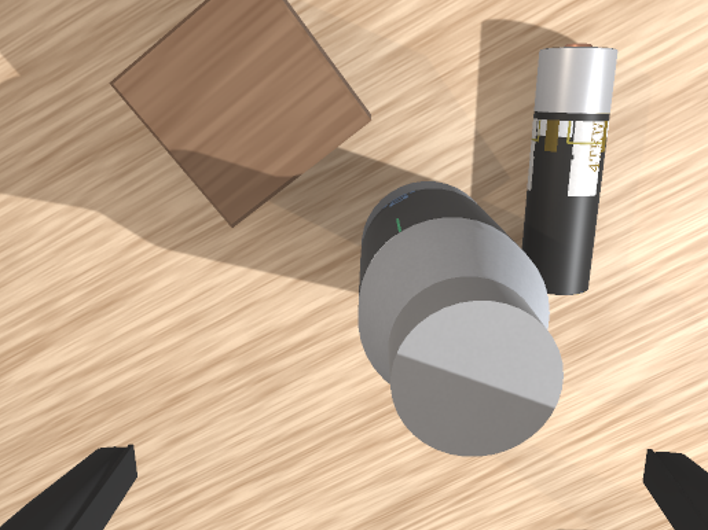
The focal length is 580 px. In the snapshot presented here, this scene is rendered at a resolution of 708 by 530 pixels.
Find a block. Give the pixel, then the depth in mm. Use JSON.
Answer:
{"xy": [242, 95], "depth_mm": 134}

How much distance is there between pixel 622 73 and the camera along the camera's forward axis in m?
0.17

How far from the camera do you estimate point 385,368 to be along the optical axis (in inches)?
4.71

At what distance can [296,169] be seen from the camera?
0.14m

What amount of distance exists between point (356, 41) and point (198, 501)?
17.2cm

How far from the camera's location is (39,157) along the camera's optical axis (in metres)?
0.18

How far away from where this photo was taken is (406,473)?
0.699ft

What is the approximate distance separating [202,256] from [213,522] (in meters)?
0.10

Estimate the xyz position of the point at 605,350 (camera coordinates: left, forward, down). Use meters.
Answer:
(-0.087, 0.197, 0.030)

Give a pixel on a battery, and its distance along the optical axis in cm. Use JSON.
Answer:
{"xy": [568, 162], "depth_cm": 15.9}

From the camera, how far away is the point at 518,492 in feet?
0.70

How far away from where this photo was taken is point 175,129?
0.448 ft

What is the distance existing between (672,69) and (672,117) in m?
0.01

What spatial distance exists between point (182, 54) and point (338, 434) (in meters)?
0.14

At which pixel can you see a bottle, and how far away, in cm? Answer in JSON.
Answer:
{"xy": [455, 321], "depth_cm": 9.7}

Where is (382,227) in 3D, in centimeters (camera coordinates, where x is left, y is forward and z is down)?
(-0.7, 14.8, -1.0)

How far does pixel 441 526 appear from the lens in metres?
0.22
